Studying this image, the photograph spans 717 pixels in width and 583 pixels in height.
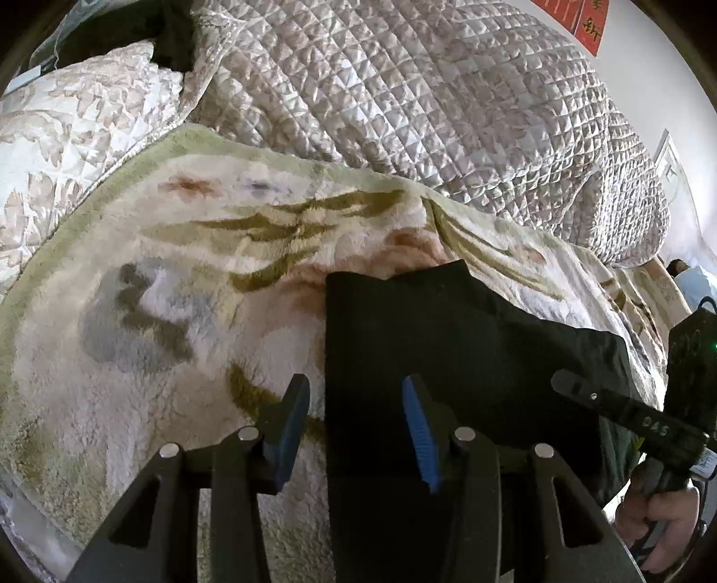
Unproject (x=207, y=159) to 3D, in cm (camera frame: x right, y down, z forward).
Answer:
(-18.3, -18.3, 27.1)

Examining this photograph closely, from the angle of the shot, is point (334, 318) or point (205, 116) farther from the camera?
point (205, 116)

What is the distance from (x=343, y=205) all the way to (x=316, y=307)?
0.510 feet

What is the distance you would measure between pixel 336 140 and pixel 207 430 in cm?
42.3

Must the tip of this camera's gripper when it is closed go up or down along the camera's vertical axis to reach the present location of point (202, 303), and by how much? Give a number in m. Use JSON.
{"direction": "up", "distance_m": 0.037}

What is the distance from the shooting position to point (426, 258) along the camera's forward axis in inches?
9.58

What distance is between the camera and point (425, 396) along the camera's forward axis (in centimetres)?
9.8

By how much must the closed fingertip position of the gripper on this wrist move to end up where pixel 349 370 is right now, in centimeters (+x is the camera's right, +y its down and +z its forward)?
(-0.2, -0.1, 1.1)

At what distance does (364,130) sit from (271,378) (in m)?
0.395

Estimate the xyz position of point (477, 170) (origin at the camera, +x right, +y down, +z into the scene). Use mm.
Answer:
(223, -245, 416)

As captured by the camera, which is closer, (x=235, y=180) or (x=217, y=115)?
(x=235, y=180)

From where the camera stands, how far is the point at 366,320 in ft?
0.540

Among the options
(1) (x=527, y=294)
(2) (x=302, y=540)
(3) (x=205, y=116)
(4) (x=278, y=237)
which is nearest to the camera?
(2) (x=302, y=540)

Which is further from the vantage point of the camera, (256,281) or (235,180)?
(235,180)

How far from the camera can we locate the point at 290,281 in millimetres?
200

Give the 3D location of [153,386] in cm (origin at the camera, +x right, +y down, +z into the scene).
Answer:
(-9.9, 3.9, 10.5)

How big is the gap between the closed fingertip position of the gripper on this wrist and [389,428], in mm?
30

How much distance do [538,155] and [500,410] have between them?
484 mm

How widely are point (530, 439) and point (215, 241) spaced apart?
26.5 centimetres

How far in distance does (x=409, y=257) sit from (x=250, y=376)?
0.169 m

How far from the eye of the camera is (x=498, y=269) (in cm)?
30.7

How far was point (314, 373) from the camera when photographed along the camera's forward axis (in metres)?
0.152

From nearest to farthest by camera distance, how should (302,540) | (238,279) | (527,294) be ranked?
(302,540) < (238,279) < (527,294)

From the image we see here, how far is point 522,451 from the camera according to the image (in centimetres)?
6.7

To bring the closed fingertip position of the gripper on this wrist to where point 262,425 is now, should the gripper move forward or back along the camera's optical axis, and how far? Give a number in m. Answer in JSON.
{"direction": "back", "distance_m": 0.050}

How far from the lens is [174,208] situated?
19.4cm

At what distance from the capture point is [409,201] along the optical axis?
0.327m
